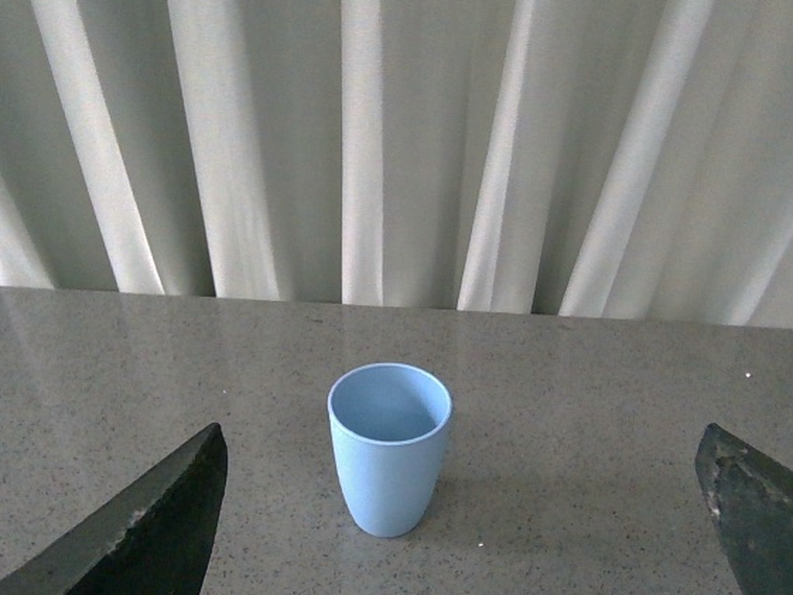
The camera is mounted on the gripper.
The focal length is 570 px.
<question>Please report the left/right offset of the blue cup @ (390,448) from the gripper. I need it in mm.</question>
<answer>16 mm left.</answer>
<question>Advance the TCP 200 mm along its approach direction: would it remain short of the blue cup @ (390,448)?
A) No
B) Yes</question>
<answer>A</answer>
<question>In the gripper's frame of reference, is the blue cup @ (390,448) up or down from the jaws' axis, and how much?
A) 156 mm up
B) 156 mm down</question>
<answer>B</answer>
